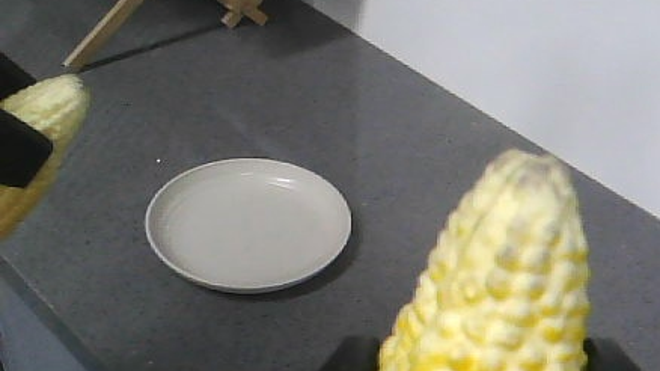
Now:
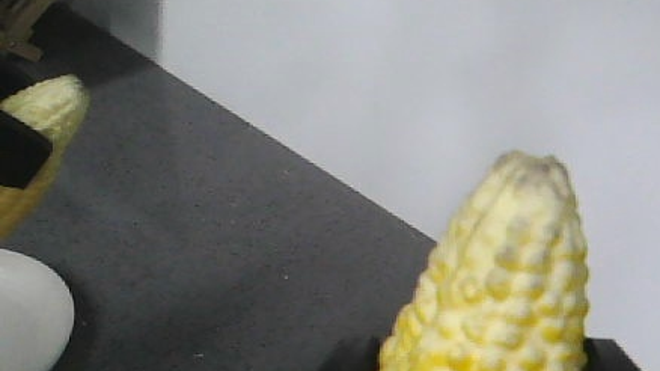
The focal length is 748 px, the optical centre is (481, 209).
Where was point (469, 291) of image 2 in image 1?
moved
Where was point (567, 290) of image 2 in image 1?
moved
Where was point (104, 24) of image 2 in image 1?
out of view
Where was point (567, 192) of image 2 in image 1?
moved
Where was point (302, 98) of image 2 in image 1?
[495, 62]
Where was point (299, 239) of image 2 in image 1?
hidden
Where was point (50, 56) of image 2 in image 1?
[273, 22]
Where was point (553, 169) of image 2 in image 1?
moved
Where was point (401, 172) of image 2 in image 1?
[583, 125]
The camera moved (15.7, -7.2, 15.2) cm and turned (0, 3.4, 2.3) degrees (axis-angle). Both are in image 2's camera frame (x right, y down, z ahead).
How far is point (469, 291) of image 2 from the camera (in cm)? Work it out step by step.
Same point in image 1: it moved, so can't triangulate
Estimated depth ≈ 10.3 cm
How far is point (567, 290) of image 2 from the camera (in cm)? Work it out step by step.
Same point in image 1: it moved, so can't triangulate
Estimated depth ≈ 10.4 cm
